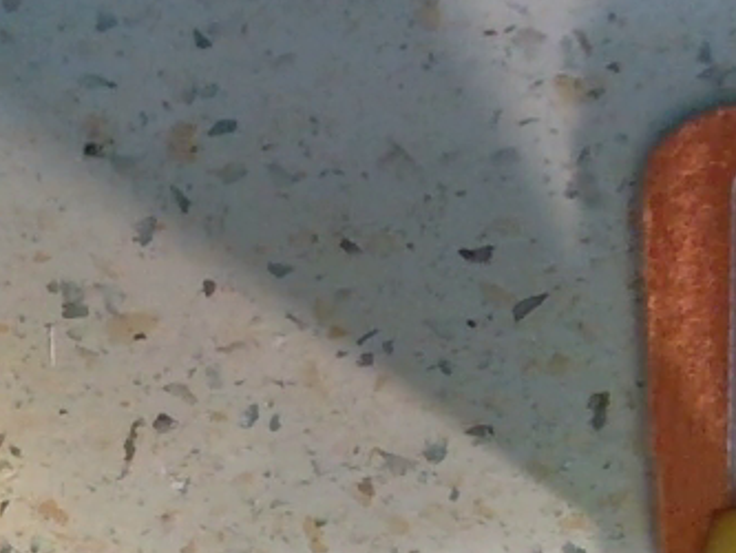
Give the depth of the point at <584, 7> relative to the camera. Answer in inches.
About 3.0 in from the camera.

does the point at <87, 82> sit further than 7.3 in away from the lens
no

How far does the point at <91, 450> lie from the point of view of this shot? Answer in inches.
I'd estimate 3.5 in.

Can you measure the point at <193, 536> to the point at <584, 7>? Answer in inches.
Roughly 2.6 in in a straight line.

